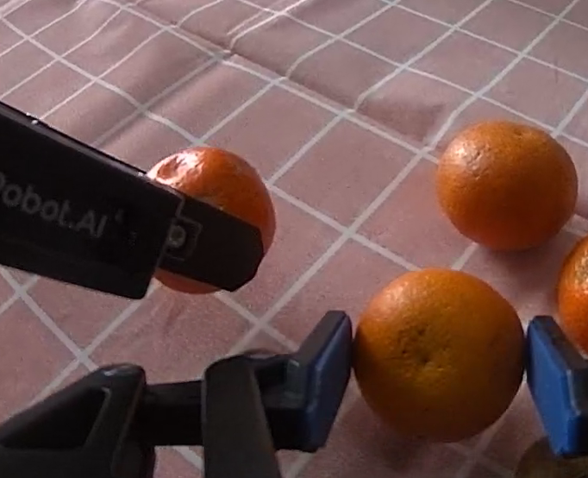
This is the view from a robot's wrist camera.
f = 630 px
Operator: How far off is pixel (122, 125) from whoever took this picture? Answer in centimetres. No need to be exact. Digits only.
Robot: 28
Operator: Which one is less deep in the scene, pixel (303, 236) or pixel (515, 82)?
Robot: pixel (303, 236)
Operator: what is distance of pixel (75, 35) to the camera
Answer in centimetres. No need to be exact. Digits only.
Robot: 34
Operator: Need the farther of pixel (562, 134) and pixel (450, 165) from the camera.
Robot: pixel (562, 134)
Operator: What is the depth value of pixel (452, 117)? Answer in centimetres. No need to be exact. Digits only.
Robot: 26
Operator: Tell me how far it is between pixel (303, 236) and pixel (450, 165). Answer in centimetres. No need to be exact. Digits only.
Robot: 6
